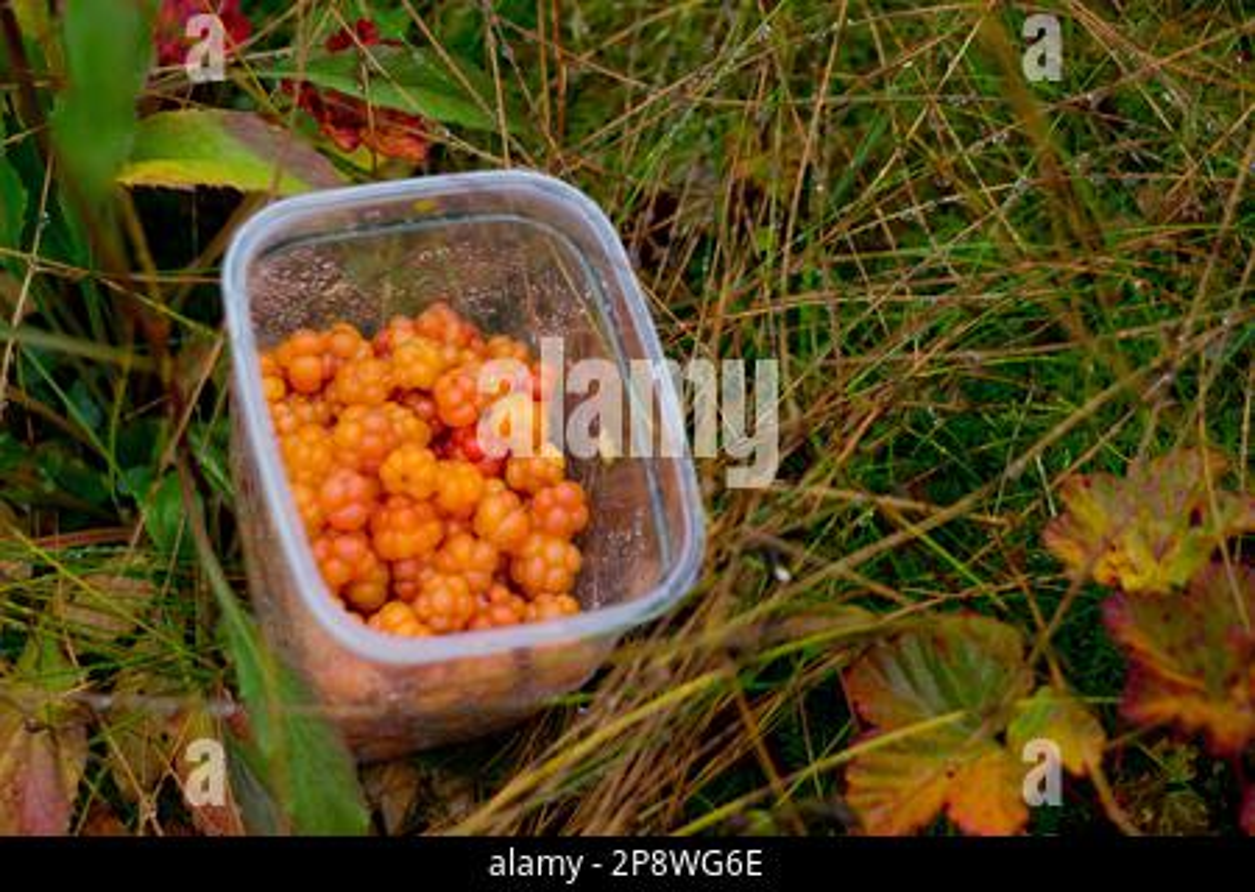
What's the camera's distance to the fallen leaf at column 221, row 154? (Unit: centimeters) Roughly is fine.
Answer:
72 cm
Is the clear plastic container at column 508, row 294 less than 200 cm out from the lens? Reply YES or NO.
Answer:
YES
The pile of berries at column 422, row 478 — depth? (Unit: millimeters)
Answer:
680 mm
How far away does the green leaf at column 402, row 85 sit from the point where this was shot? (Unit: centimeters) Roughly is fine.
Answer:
76 cm
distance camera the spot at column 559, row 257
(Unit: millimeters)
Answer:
734 mm
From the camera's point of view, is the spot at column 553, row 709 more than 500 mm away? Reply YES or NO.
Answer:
YES
